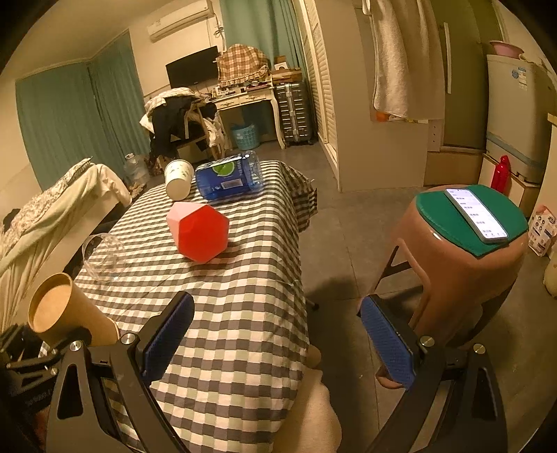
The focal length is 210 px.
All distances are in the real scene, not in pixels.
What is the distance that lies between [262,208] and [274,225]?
47 mm

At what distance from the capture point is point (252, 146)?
2389 millimetres

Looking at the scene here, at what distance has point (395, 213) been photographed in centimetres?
105.6

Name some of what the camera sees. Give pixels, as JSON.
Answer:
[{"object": "cup", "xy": [66, 314]}, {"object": "stool", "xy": [470, 251]}, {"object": "phone", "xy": [477, 216]}]

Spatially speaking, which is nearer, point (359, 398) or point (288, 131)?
point (359, 398)

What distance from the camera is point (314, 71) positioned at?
1.479 m

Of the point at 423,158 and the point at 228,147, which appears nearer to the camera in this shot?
the point at 423,158

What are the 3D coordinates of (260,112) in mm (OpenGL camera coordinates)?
(-217, 1435, -2244)

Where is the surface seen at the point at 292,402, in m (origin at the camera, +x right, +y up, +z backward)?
(0.012, -0.140, -0.138)

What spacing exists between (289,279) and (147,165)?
3.023 meters

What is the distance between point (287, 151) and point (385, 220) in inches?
56.74

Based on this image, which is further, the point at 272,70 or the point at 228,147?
the point at 228,147

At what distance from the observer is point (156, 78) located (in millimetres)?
2010

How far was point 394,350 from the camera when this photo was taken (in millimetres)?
69

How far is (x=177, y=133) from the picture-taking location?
140.8 cm

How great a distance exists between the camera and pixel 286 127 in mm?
2095

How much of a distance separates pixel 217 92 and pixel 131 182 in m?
1.549

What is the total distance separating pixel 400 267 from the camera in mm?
633
